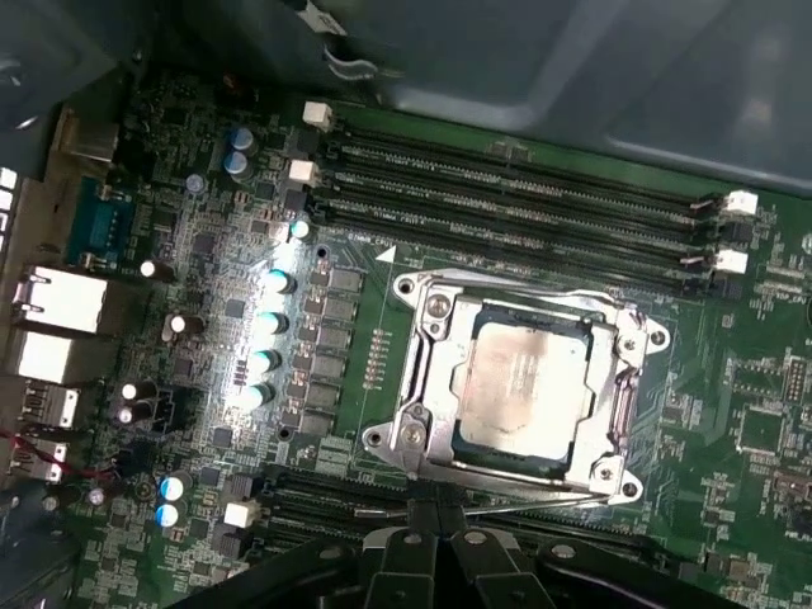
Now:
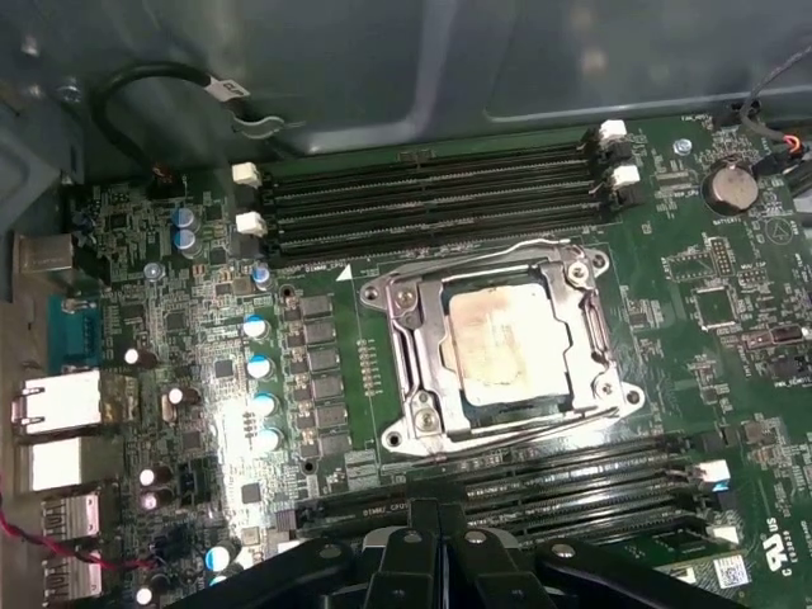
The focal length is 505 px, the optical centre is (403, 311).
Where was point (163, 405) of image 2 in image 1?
[165, 323]
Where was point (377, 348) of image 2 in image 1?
[392, 344]
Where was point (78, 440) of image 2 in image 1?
[70, 342]
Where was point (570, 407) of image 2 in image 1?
[560, 477]
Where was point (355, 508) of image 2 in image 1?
[315, 489]
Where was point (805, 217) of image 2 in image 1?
out of view
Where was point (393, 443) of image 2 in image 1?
[373, 443]
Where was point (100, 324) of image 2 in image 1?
[130, 220]
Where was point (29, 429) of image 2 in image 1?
[28, 316]
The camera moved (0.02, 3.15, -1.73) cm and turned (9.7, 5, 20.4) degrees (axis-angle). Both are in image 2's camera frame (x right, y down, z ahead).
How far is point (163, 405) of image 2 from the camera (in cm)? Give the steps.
Match in image 1: (165, 323)
Lens distortion: small
Corrected for the turn = (165, 323) rotated by (-9.7, -5, -20.4) degrees = (137, 509)
Shift in y = 509 - 405 = 104 px
Pixels from centre = 509 - 311 = 198 px
Depth = (focal length * move down - pixels from centre * move ahead) / shift = (505 * 3.15 - 198 * (-1.73)) / 104 = (1590.75 - (-342.54)) / 104 = 1933.29 / 104 = 18.6 cm
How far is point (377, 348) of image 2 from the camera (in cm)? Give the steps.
Match in image 1: (392, 344)
Lens distortion: small
Corrected for the turn = (392, 344) rotated by (-9.7, -5, -20.4) degrees = (376, 440)
Shift in y = 440 - 348 = 92 px
Pixels from centre = 440 - 311 = 129 px
Depth = (focal length * move down - pixels from centre * move ahead) / shift = (505 * 3.15 - 129 * (-1.73)) / 92 = (1590.75 - (-223.17)) / 92 = 1813.92 / 92 = 19.7 cm
